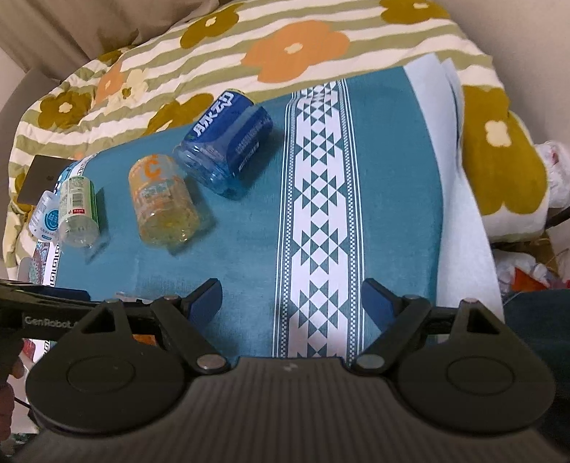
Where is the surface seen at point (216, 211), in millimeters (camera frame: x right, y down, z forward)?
(-68, -19, 263)

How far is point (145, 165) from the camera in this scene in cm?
23.6

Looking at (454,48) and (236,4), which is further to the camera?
(236,4)

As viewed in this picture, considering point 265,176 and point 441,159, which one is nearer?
point 441,159

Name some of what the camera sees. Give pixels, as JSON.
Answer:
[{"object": "white patterned band", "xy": [315, 213]}]

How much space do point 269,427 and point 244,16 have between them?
3.440 feet

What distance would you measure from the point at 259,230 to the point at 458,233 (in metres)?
0.163

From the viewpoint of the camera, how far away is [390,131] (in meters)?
0.233

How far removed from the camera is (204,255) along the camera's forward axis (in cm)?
25.0

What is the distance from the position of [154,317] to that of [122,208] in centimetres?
29.6

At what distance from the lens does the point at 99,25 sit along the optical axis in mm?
881

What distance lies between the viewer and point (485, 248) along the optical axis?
0.126 m

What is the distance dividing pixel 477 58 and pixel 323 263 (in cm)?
56.2

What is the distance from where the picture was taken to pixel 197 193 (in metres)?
0.277

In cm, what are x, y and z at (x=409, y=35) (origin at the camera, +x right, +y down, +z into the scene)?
(30.6, -48.0, 48.2)

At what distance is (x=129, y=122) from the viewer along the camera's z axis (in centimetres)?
73.5

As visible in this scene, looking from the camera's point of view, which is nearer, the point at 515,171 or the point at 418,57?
the point at 515,171

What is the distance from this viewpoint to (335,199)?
0.750 ft
